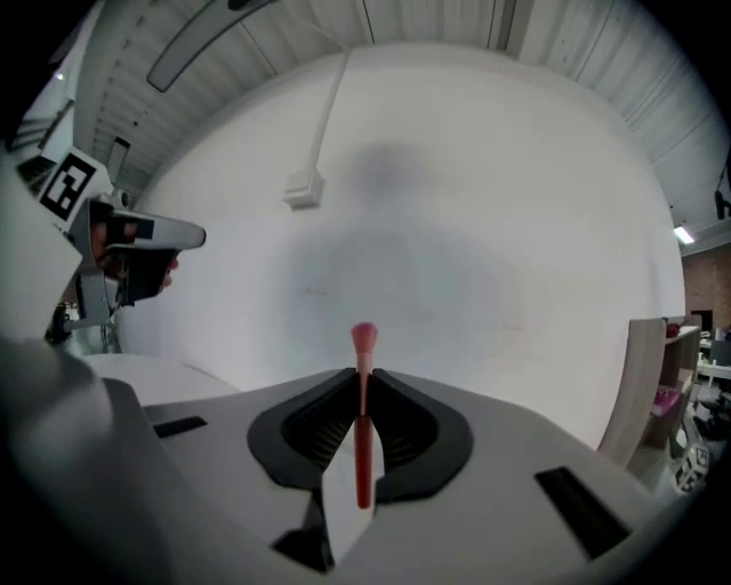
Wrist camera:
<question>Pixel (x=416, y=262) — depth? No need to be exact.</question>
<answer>34cm</answer>
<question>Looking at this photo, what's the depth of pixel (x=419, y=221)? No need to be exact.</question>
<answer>34cm</answer>
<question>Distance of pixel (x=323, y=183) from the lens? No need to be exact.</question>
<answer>40cm</answer>
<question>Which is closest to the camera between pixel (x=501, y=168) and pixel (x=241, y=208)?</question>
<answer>pixel (x=501, y=168)</answer>
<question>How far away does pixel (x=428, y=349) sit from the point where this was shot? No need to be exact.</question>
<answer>32cm</answer>
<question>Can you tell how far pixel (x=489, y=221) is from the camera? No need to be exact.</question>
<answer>31cm</answer>
